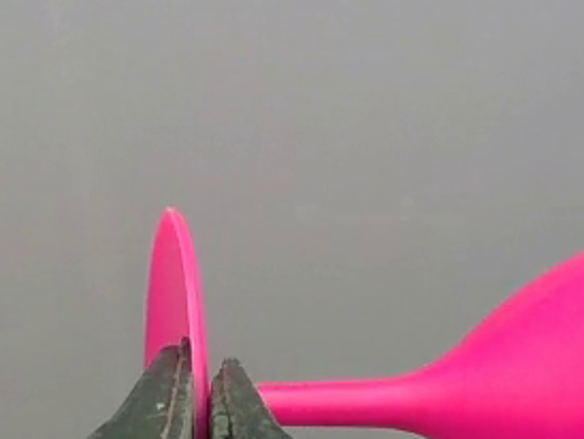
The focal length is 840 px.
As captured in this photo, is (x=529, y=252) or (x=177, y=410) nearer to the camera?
(x=177, y=410)

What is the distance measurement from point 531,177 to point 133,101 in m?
0.271

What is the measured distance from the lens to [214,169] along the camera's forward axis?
495 mm

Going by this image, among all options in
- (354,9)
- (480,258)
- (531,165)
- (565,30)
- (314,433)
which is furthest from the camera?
(314,433)

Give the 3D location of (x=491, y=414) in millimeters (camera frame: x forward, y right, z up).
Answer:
(163, 38, -38)

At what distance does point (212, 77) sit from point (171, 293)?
31.5 centimetres

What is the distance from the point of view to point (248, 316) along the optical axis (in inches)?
22.67

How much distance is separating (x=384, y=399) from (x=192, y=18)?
1.019 feet

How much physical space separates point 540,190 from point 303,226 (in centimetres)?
16.3

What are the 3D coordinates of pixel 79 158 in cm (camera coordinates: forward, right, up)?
(46.4, -11.9, 3.4)

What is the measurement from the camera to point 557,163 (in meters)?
0.565

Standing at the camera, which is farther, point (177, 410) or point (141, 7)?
point (141, 7)

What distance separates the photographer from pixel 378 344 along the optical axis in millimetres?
627

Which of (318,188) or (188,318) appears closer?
(188,318)

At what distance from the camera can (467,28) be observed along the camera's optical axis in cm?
48.4

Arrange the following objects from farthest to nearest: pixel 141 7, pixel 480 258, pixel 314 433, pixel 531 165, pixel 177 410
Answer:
pixel 314 433 > pixel 480 258 > pixel 531 165 > pixel 141 7 > pixel 177 410

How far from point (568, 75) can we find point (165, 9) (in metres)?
0.250

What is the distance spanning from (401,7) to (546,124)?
0.138 meters

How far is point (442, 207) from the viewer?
1.844 feet

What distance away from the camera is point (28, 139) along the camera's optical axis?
17.67 inches

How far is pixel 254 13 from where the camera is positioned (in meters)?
0.443

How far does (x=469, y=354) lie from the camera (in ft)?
0.561

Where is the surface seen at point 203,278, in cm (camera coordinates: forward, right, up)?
(54.4, -5.8, -3.9)
